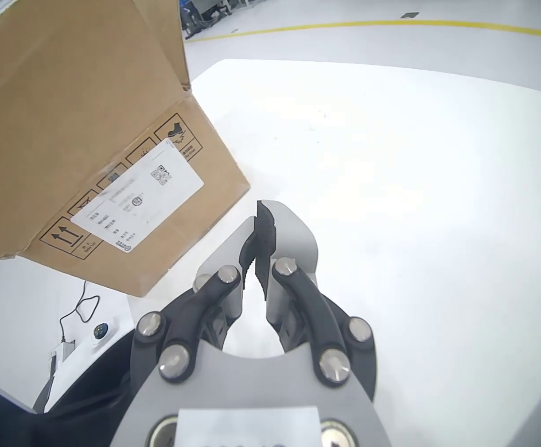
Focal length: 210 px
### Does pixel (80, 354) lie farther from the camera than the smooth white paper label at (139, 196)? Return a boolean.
True

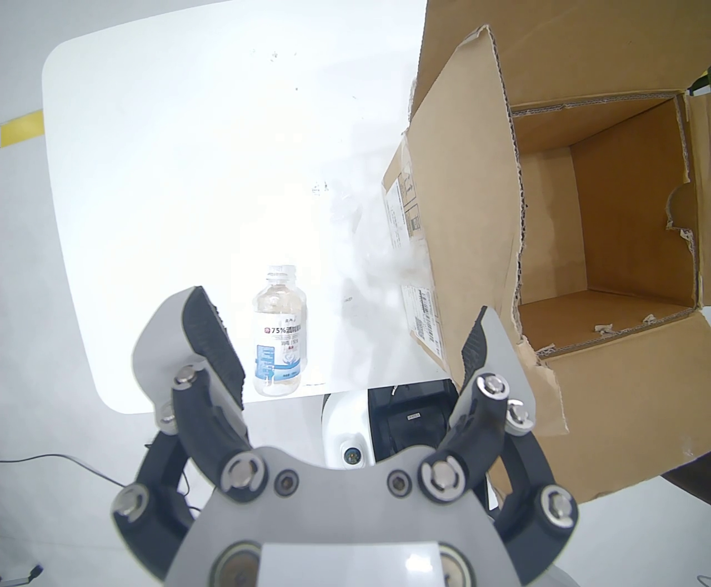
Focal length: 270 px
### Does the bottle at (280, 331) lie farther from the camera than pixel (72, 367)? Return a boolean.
False

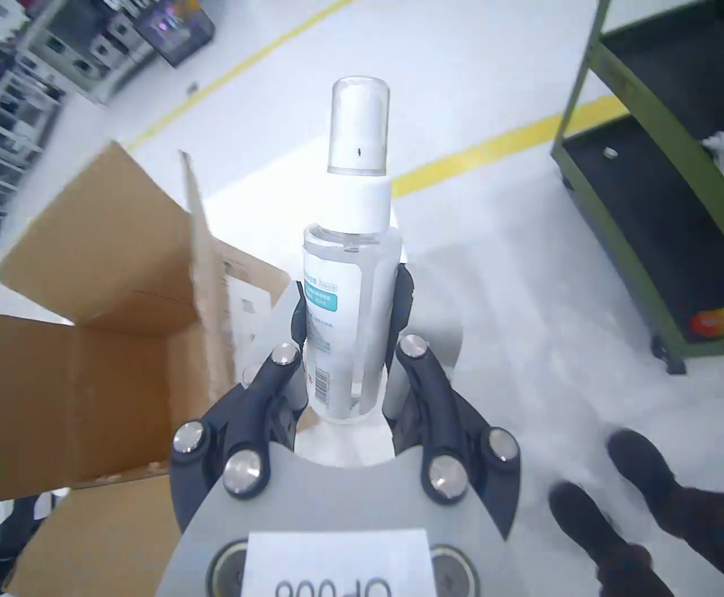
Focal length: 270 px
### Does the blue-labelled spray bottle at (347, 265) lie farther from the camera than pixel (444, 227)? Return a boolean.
False

